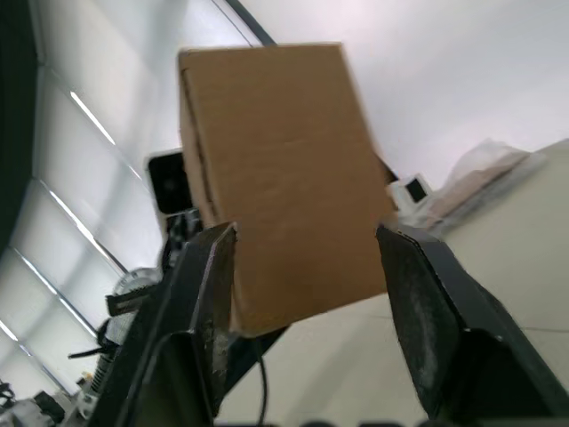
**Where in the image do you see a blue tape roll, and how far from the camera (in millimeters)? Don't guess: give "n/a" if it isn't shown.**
n/a

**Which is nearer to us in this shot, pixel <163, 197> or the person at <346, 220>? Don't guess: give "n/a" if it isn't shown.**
n/a

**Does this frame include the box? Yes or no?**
yes

